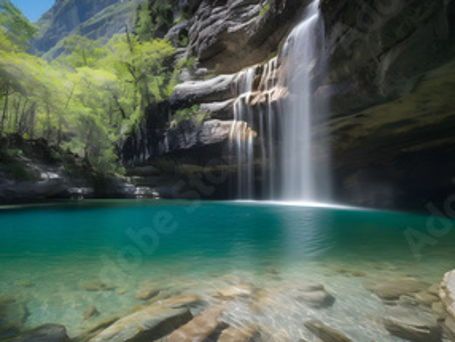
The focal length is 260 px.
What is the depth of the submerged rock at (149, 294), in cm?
348.8
